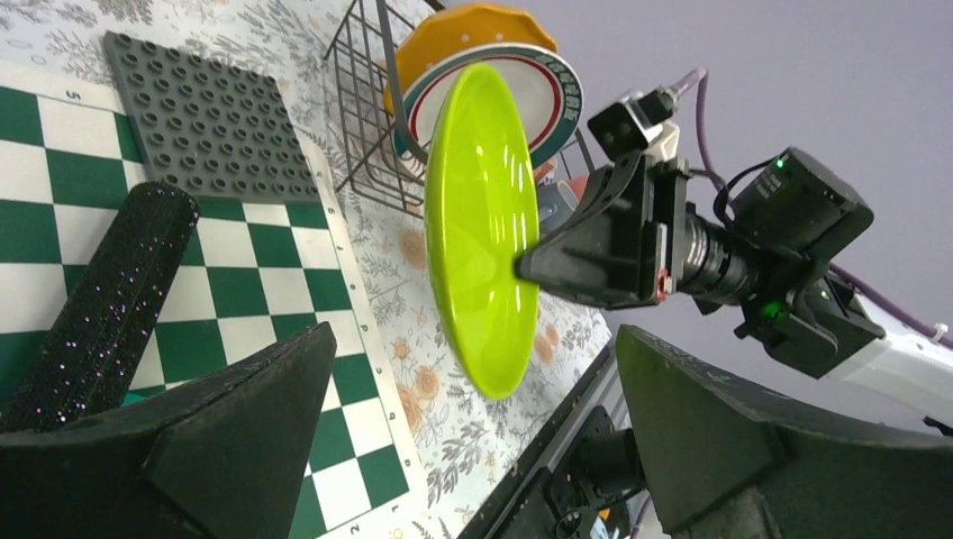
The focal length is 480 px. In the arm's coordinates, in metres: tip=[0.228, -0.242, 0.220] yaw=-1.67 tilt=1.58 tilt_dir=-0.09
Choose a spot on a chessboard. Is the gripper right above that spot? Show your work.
Chessboard: at (269, 281)
Where the gripper would land: (186, 481)
Offset right in the image ≈ 0.004 m
Offset up in the image ≈ 0.141 m
Image right, in the arm's axes = (cos(yaw), sin(yaw)) = (cos(-1.67), sin(-1.67)) = (-0.099, -0.995)
Image up, in the arm's axes = (-sin(yaw), cos(yaw)) = (0.995, -0.099)
Move = offset right × image right + offset up × image up = 0.004 × (-0.099, -0.995) + 0.141 × (0.995, -0.099) = (0.140, -0.018) m
Target = tip + move = (0.228, -0.242) + (0.140, -0.018) = (0.368, -0.260) m
Distance to move = √(0.140² + (-0.018)²) = 0.141 m
Lined up (within 0.02 m)? 0.141 ≥ 0.02, so no
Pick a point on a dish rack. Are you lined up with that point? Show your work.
Dish rack: at (386, 165)
Where the gripper would land: (186, 481)
Offset right in the image ≈ 0.076 m
Offset up in the image ≈ 0.347 m
Image right, in the arm's axes = (cos(yaw), sin(yaw)) = (cos(-1.67), sin(-1.67)) = (-0.099, -0.995)
Image up, in the arm's axes = (-sin(yaw), cos(yaw)) = (0.995, -0.099)
Move = offset right × image right + offset up × image up = 0.076 × (-0.099, -0.995) + 0.347 × (0.995, -0.099) = (0.338, -0.110) m
Target = tip + move = (0.228, -0.242) + (0.338, -0.110) = (0.566, -0.352) m
Distance to move = √(0.338² + (-0.110)²) = 0.355 m
Lined up (within 0.02 m)? 0.355 ≥ 0.02, so no
